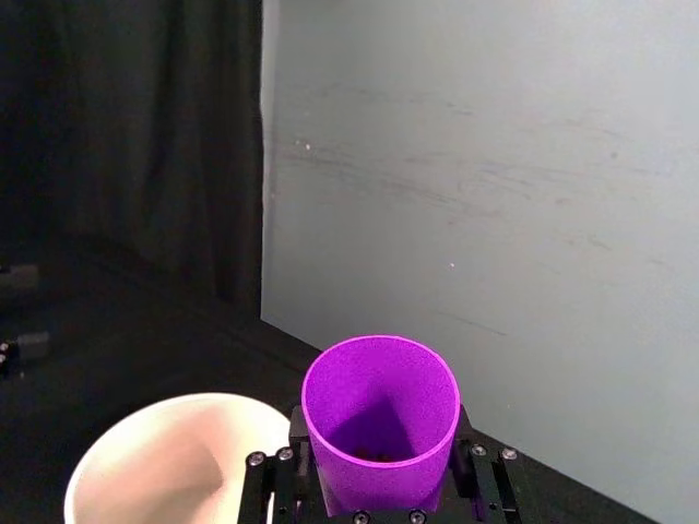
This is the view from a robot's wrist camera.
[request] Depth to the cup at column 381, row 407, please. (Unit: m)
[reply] Estimated at 0.166 m.
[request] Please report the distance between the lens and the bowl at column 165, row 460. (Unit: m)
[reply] It's 0.304 m away.
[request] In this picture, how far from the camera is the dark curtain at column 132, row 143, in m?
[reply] Approximately 0.778 m.
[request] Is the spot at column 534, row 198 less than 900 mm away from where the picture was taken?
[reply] yes
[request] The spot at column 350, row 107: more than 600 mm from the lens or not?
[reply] yes
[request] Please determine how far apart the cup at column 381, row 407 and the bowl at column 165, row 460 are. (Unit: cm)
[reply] roughly 21.6 cm
